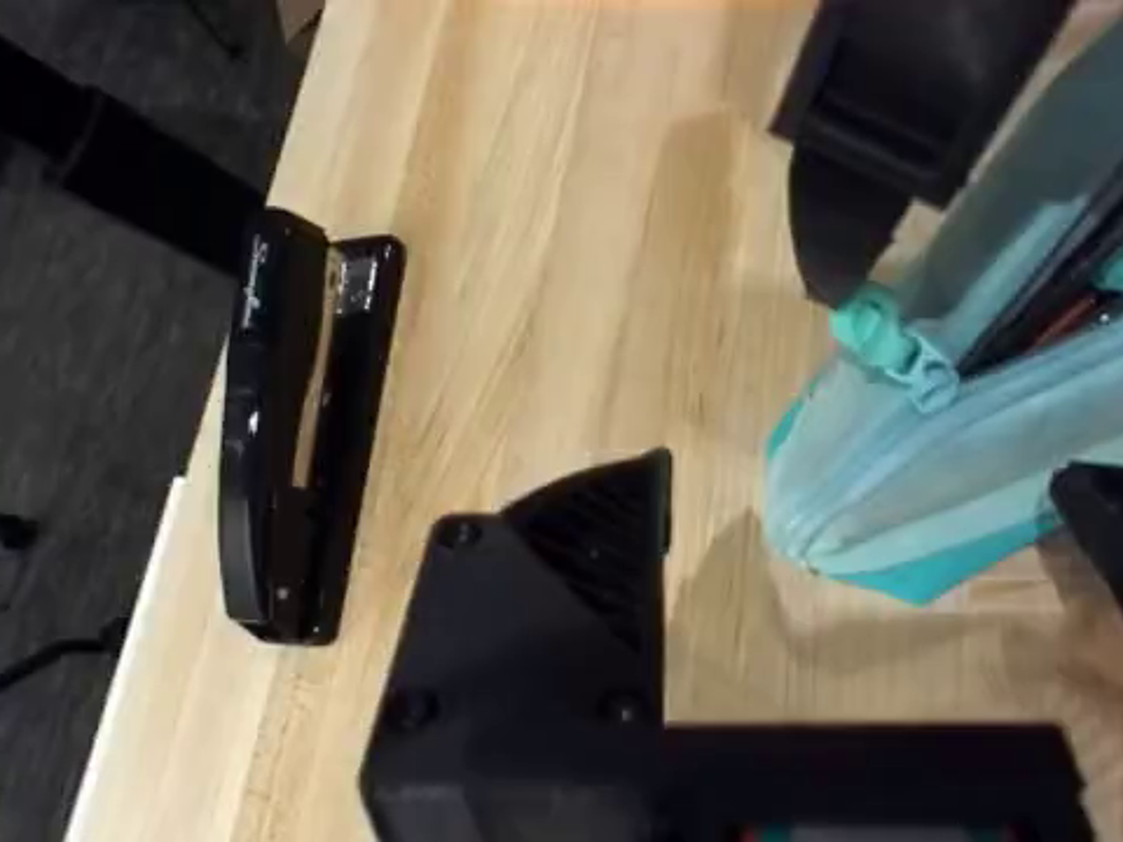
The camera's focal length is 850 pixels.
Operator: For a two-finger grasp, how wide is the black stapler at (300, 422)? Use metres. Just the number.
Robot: 0.060
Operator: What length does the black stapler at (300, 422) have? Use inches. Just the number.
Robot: 6.6
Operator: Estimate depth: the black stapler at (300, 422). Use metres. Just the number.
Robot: 0.353
